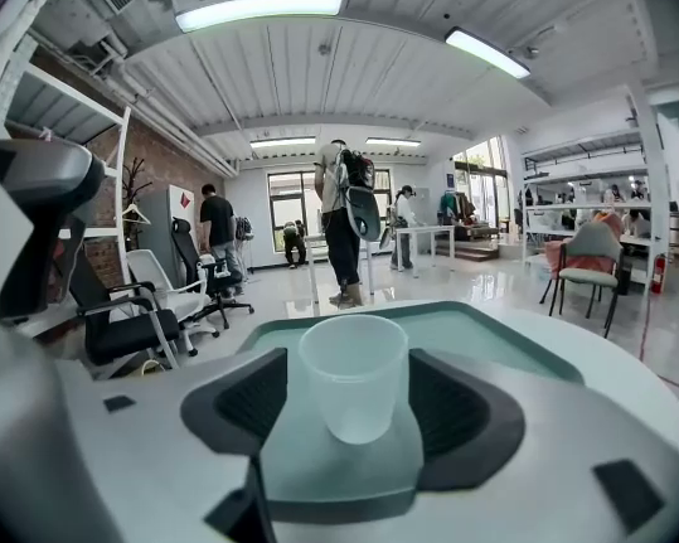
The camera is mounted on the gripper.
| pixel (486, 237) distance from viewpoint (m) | 4.5 |
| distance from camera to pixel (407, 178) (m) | 4.6 |
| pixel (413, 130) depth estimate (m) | 2.9 |
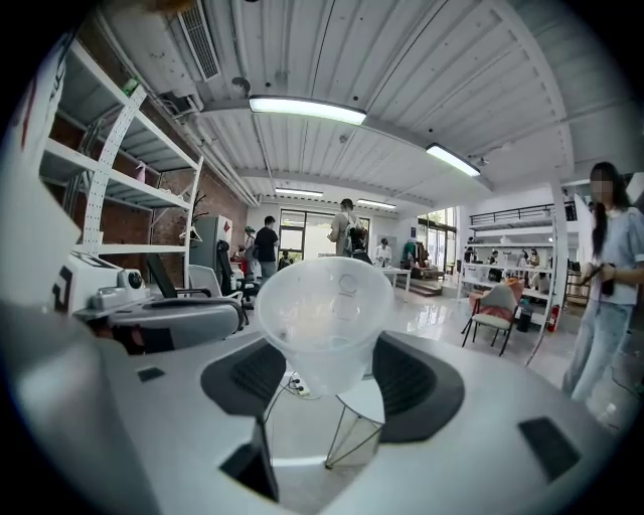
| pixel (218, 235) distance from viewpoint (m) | 2.0 |
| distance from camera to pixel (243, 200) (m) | 4.3 |
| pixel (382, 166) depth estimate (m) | 2.8 |
